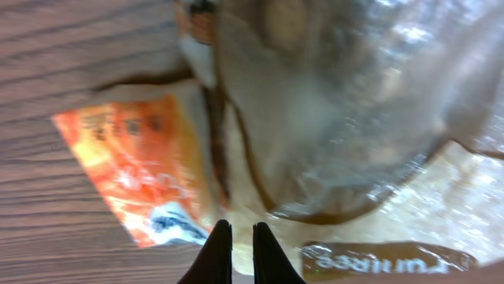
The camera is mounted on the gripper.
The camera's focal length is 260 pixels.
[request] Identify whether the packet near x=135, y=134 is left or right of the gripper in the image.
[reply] My answer: left.
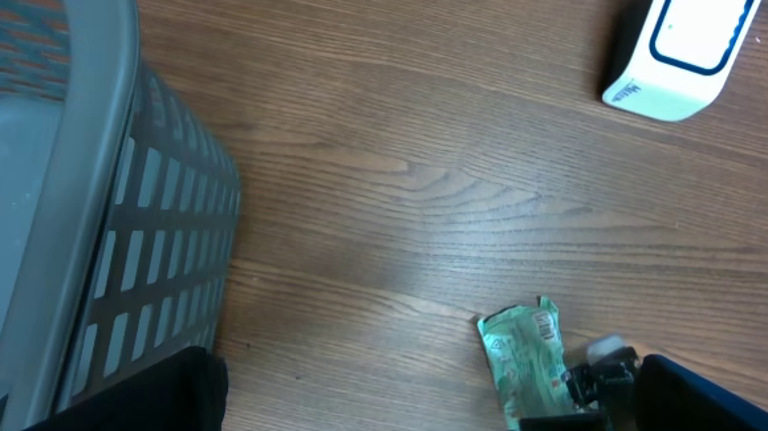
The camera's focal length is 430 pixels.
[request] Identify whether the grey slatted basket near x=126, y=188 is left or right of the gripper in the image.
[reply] My answer: left.
